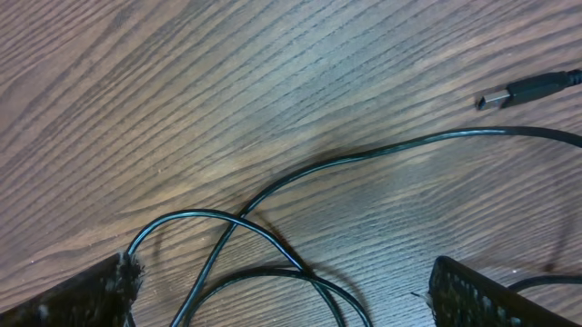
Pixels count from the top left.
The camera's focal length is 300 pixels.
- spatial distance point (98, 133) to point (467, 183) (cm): 24.8
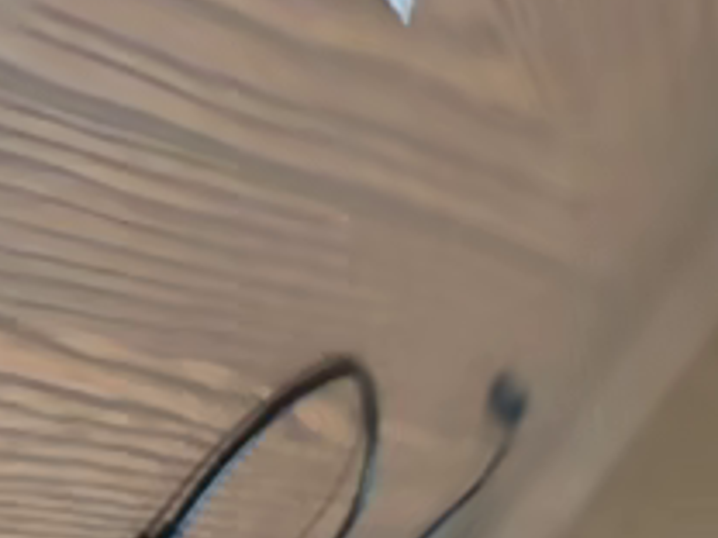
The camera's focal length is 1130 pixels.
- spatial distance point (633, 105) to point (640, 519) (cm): 82.4
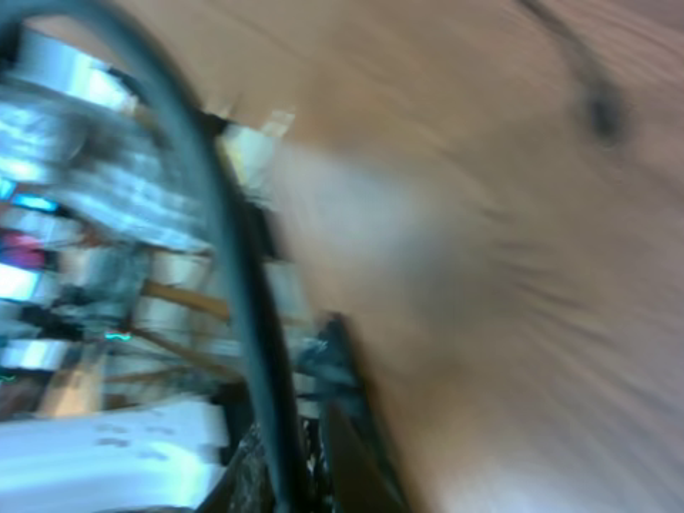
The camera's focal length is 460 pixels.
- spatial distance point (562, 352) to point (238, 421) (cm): 22.9
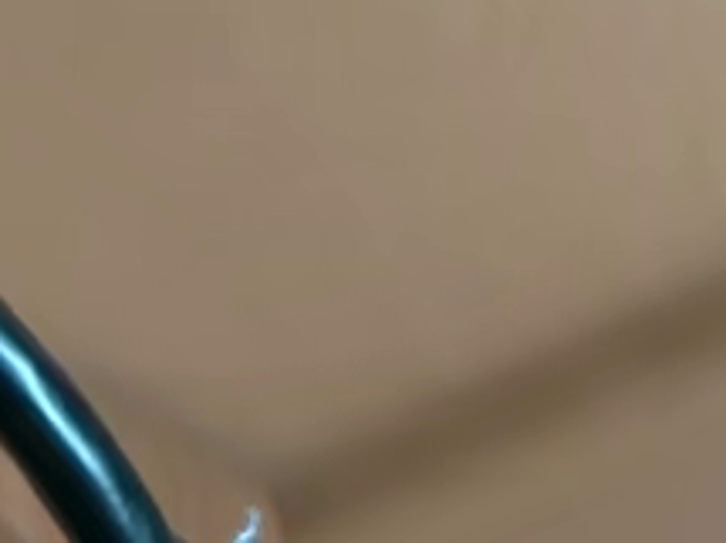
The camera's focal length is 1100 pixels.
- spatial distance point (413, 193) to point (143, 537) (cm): 62.9
